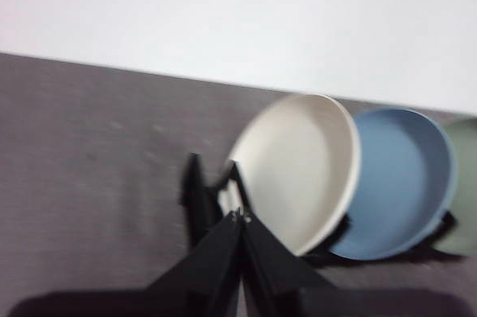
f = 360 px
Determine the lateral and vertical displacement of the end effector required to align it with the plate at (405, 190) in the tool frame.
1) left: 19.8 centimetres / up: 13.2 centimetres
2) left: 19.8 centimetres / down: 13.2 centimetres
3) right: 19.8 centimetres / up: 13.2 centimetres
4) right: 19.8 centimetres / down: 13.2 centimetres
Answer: 4) right: 19.8 centimetres / down: 13.2 centimetres
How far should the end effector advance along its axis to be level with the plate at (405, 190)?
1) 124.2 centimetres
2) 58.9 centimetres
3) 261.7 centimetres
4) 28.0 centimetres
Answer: 4) 28.0 centimetres
